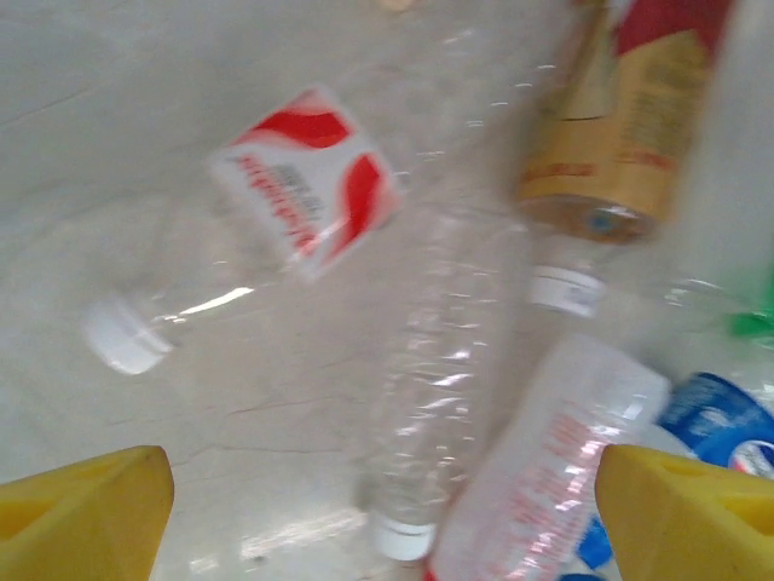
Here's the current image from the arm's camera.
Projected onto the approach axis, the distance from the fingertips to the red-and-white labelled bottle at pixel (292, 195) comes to 92 mm.
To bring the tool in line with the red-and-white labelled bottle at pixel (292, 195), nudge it left.
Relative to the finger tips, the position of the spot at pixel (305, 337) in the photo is higher.
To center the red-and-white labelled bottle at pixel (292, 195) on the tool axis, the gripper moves 30 mm left and 31 mm up.
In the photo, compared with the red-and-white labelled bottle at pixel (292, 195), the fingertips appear lower.
